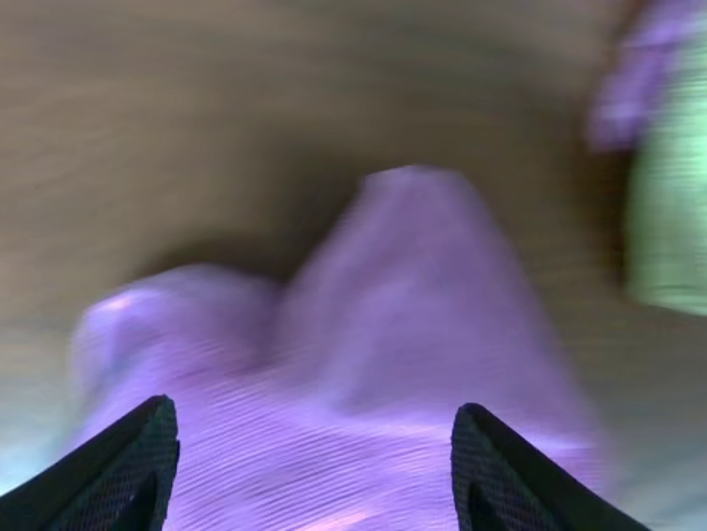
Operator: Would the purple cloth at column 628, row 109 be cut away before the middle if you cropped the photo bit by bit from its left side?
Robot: no
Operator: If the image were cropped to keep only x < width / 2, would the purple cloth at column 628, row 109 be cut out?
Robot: yes
